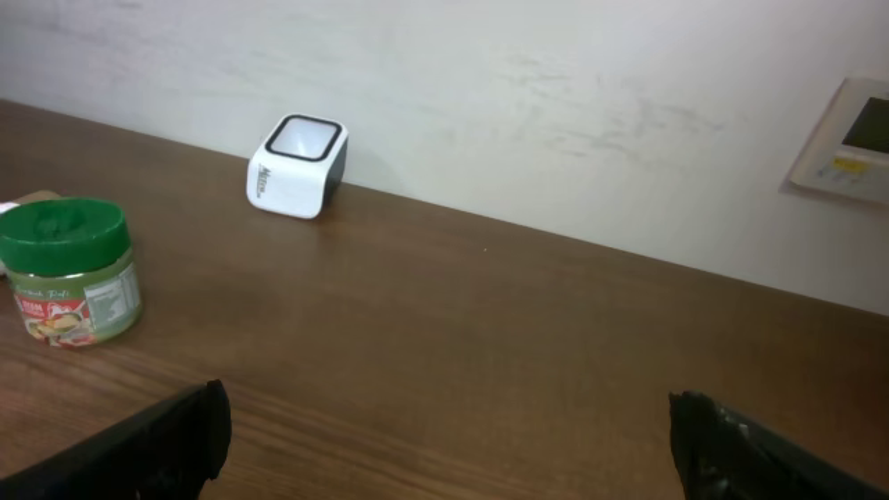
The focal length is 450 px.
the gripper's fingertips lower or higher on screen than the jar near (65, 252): lower
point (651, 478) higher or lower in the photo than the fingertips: lower
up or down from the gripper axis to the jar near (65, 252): down
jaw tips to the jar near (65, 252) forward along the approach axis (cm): 17.4
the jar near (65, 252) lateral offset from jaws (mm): left: 230
